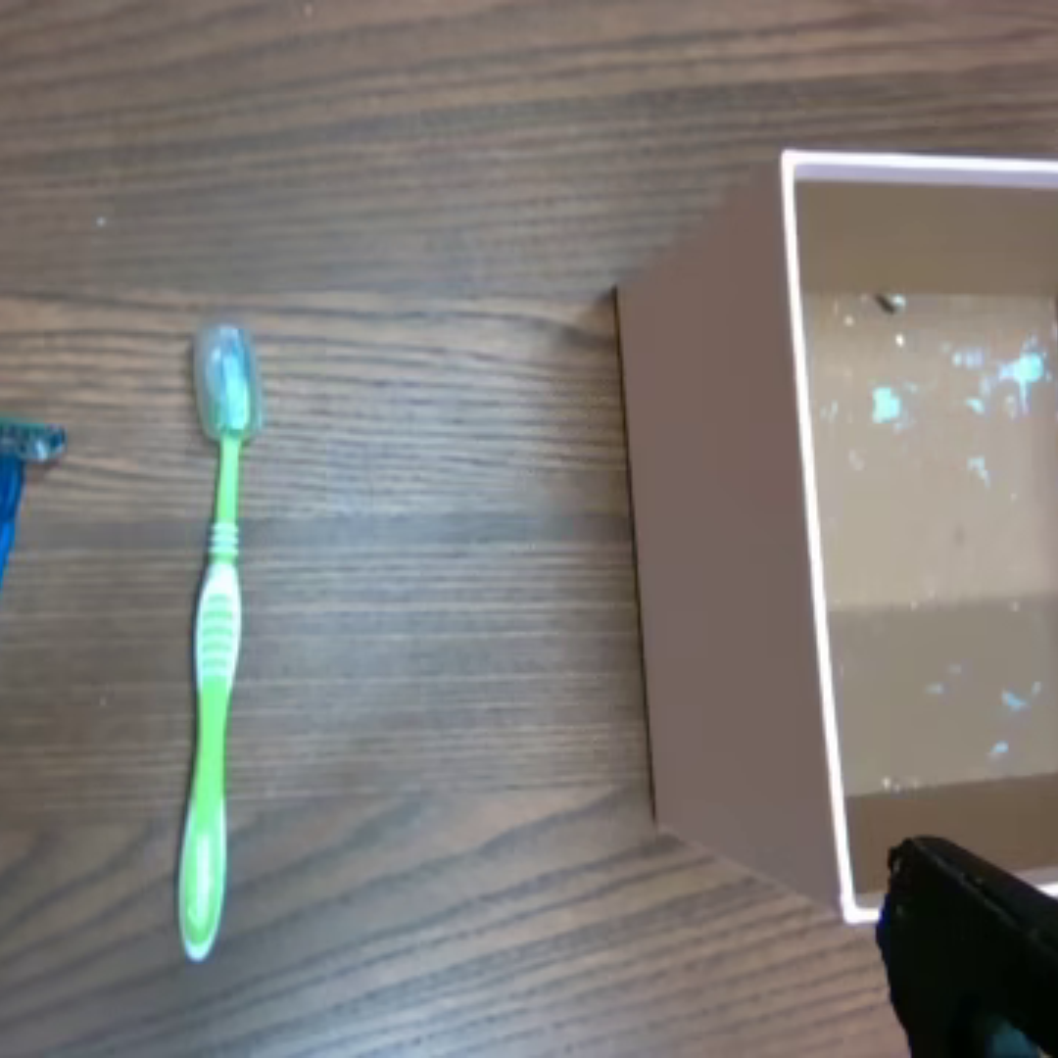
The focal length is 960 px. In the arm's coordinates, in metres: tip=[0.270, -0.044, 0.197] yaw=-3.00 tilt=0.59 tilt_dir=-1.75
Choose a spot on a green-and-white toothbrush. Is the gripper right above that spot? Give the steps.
Green-and-white toothbrush: pixel (221, 354)
Where the gripper would land: (281, 704)
Error right in the picture ~ -0.022 m
Error up in the picture ~ 0.103 m
Picture right, in the arm's axes = (cos(yaw), sin(yaw)) = (cos(-3.00), sin(-3.00)) = (-0.990, -0.141)
Picture up, in the arm's axes = (-sin(yaw), cos(yaw)) = (0.141, -0.990)
Move = error right * picture right + error up * picture up = -0.022 * (-0.990, -0.141) + 0.103 * (0.141, -0.990) = (0.036, -0.099) m
New position = tip + move = (0.270, -0.044) + (0.036, -0.099) = (0.306, -0.143) m
Length of the move = sqrt(0.036**2 + (-0.099)**2) = 0.105 m
Lined up (within 0.02 m)? 0.105 >= 0.02, so no
